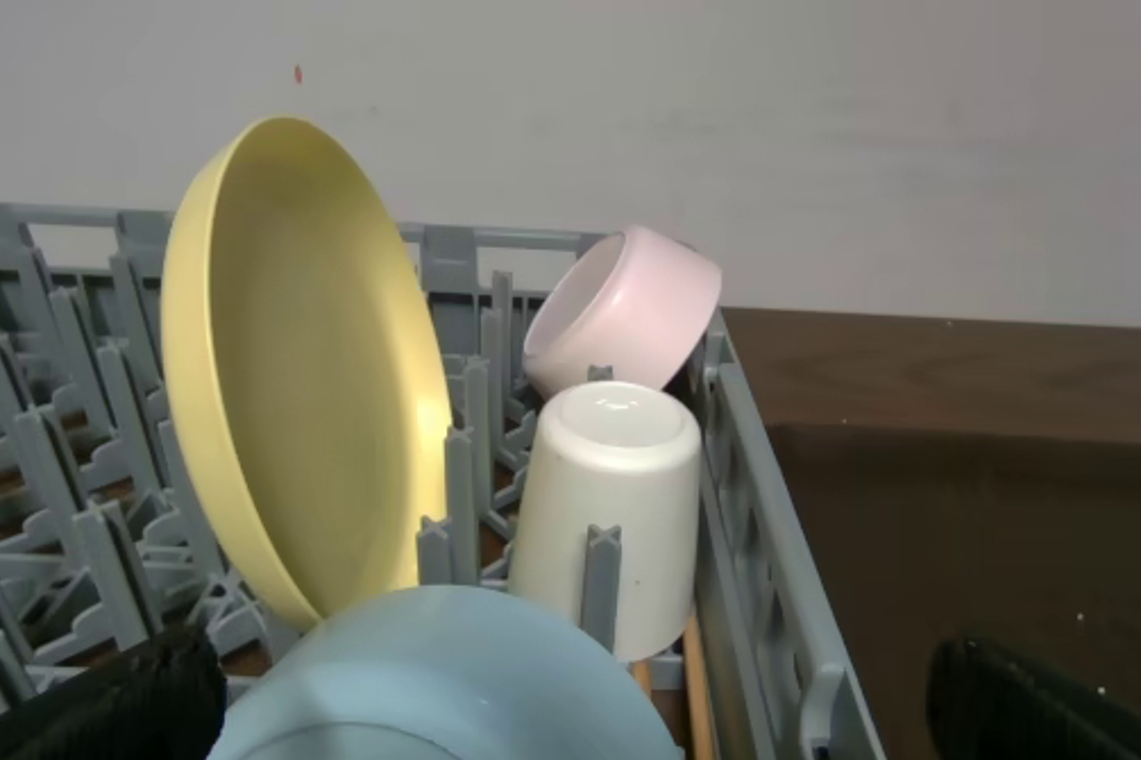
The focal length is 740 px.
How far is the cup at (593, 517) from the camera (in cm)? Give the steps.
Physical size ~ 6.5 cm
Opposite edges: (521, 510), (697, 529)
Size in the image = sqrt((697 - 521)**2 + (529 - 510)**2) = 177 px
Depth = focal length * physical size / size in the image = 740 * 6.5 / 177 = 27.2 cm
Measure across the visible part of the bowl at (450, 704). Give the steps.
Physical size ~ 8.6 cm
Opposite edges: (241, 701), (645, 701)
Size in the image = 645 - 241 = 404 px
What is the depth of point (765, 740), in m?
0.21
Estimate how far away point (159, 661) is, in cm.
8.4
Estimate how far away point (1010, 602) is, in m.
0.34
